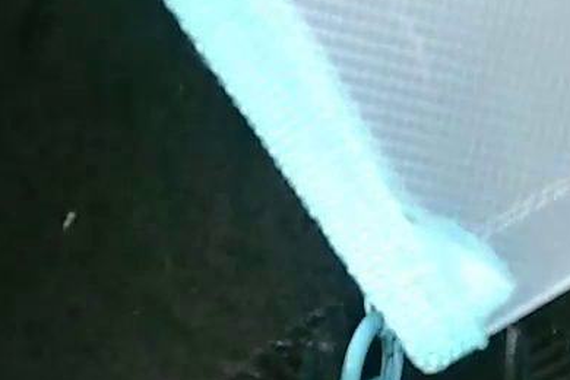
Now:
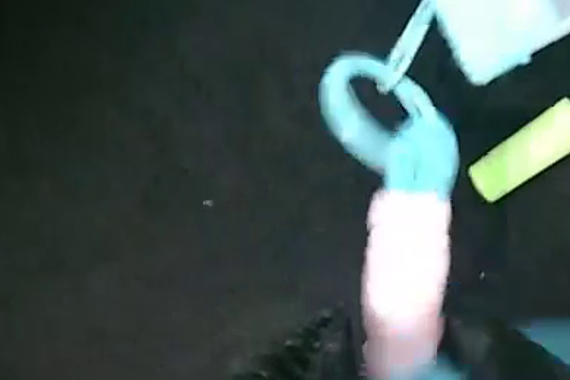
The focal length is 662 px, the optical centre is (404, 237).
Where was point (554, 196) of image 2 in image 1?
out of view
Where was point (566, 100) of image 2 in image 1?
out of view
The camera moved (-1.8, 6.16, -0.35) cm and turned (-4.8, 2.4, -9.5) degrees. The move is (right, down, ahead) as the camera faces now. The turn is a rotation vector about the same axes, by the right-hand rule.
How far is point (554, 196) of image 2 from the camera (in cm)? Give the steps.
Same point in image 1: out of view, so can't triangulate
Depth by eye: about 15.4 cm
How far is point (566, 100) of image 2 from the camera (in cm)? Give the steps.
Same point in image 1: out of view, so can't triangulate
Depth by eye: about 14.2 cm
